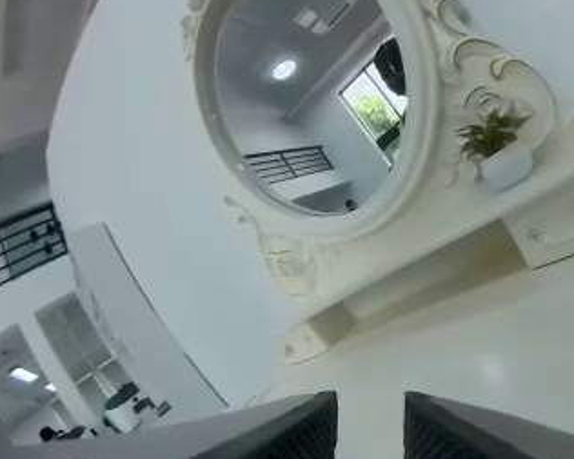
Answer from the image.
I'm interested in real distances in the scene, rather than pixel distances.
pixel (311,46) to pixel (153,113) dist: 60 cm
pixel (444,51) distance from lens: 30 cm
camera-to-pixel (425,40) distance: 31 cm
